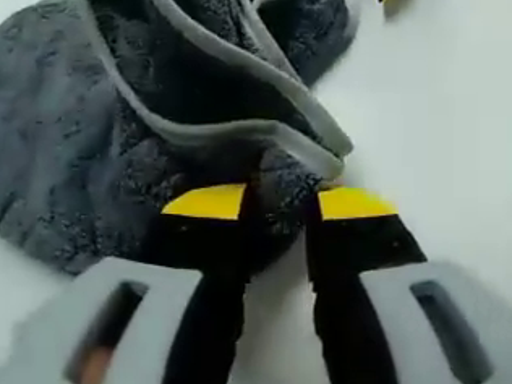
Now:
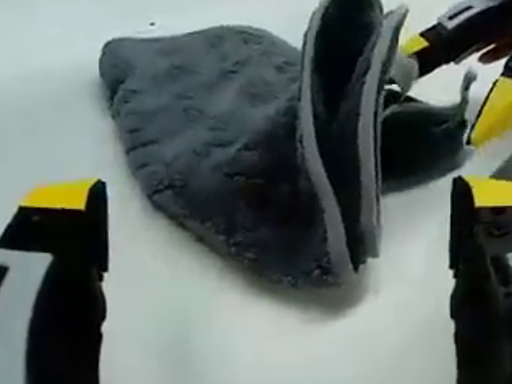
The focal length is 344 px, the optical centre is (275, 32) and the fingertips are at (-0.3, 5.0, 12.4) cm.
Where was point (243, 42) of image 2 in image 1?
[42, 18]
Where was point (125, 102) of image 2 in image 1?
out of view
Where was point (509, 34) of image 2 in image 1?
out of view
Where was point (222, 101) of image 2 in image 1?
[56, 95]
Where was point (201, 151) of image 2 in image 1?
[70, 176]
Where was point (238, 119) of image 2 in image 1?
[88, 106]
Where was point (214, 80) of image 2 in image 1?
[36, 75]
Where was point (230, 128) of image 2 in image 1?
[85, 124]
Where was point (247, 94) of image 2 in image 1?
[80, 71]
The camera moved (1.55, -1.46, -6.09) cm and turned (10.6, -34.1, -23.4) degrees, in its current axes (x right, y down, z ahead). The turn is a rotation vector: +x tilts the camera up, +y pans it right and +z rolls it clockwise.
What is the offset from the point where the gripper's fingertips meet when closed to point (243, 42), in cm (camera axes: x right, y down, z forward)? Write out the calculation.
Same point in image 1: (42, 18)
Lens distortion: too large to triangulate
Depth ≈ 35.8 cm
Right of the camera = (x - centre x) * depth / focal length = (243 - 275) * 35.8 / 344 = -3.3 cm
Down from the camera = (y - centre y) * depth / focal length = (42 - 32) * 35.8 / 344 = 1.0 cm
From the fingertips = (right, down, depth) - fingertips = (-3.3, 1.0, 35.8) - (-0.3, 5.0, 12.4) = (-3.0, -4.0, 23.4) cm
Would closing now pinch that exact spot? no
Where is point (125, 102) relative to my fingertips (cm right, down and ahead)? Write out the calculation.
Same point in image 1: out of view, so can't triangulate
Depth ≈ 24.8 cm
Right of the camera ≈ -11.8 cm
Down from the camera ≈ 5.5 cm
From the fingertips = (right, down, depth) - fingertips = (-11.8, 5.5, 24.8) - (-0.3, 5.0, 12.4) = (-11.5, 0.5, 12.4) cm
Would closing now pinch that exact spot? no
